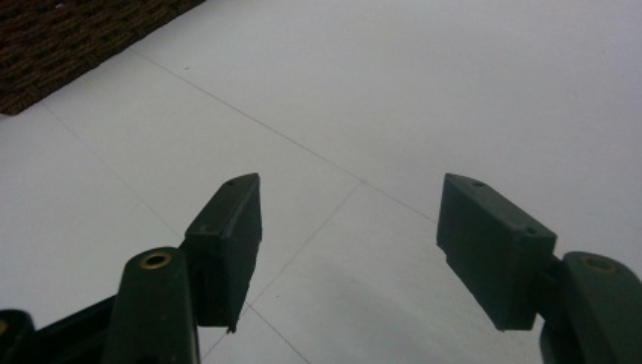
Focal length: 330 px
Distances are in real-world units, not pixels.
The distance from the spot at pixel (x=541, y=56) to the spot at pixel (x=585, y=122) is 67 millimetres.
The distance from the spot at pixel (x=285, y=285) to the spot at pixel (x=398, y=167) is 94 millimetres.
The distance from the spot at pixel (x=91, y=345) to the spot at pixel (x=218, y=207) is 36 millimetres.
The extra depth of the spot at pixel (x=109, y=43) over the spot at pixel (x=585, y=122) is 114 millimetres.
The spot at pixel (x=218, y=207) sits 82 millimetres from the camera.
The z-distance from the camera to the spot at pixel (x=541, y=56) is 235 millimetres.
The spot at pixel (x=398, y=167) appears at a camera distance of 196 millimetres.
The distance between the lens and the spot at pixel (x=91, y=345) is 60 millimetres.
